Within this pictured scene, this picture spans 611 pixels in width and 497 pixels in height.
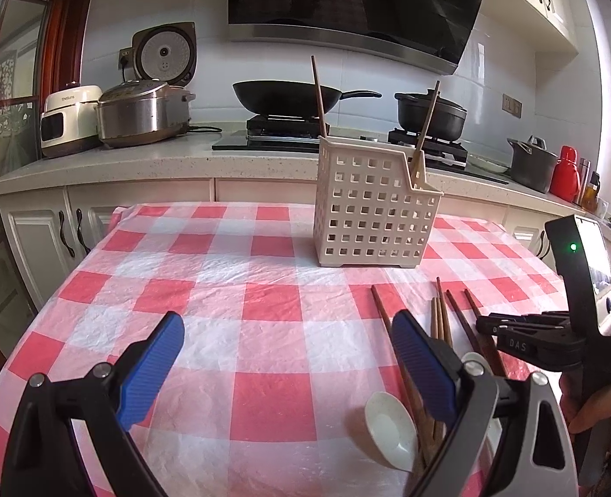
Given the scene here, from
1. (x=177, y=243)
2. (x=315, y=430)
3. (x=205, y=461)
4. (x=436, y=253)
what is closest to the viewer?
(x=205, y=461)

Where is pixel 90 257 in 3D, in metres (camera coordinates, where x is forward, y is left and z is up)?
(0.284, 0.295, -0.016)

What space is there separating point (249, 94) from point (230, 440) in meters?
0.693

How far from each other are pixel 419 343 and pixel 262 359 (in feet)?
0.469

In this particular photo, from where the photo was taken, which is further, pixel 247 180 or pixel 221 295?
pixel 247 180

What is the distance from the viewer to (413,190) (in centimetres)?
28.1

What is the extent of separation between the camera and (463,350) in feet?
0.701

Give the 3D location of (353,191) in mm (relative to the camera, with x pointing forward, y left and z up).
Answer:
(286, -53, 62)

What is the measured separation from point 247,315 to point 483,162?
994 millimetres

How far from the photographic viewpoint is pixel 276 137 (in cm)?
63.0

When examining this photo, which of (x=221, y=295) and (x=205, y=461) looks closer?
(x=205, y=461)

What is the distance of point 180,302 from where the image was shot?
9.56 inches

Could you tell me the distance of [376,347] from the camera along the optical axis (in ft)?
0.721

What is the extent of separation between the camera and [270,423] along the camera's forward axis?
0.150 metres

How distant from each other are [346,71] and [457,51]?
486 millimetres

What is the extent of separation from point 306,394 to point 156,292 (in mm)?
186

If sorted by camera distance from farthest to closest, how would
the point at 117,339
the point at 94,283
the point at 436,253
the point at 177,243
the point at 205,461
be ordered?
the point at 436,253 → the point at 177,243 → the point at 94,283 → the point at 117,339 → the point at 205,461

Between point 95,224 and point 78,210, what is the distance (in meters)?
0.061

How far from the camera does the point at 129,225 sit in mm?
375

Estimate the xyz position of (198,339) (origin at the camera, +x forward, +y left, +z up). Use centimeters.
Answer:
(20.7, 9.0, -7.8)

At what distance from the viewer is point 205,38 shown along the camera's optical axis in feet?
2.436

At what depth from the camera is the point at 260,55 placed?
0.813 meters
